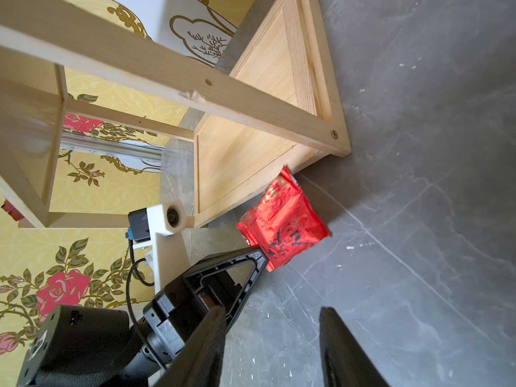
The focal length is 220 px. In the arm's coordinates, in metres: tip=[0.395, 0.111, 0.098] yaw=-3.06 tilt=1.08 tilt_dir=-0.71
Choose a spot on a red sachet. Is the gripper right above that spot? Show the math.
Red sachet: at (282, 226)
Where the gripper would land: (380, 291)
Gap right in the picture ~ -0.049 m
Gap up in the picture ~ 0.043 m
Picture right, in the arm's axes = (cos(yaw), sin(yaw)) = (cos(-3.06), sin(-3.06)) = (-0.997, -0.082)
Picture up, in the arm's axes = (-sin(yaw), cos(yaw)) = (0.082, -0.997)
Move = gap right * picture right + gap up * picture up = -0.049 * (-0.997, -0.082) + 0.043 * (0.082, -0.997) = (0.052, -0.039) m
Goal = tip + move = (0.395, 0.111) + (0.052, -0.039) = (0.447, 0.072) m
Length of the move = sqrt(0.052**2 + (-0.039)**2) = 0.065 m
Lined up (within 0.02 m)? 0.065 >= 0.02, so no
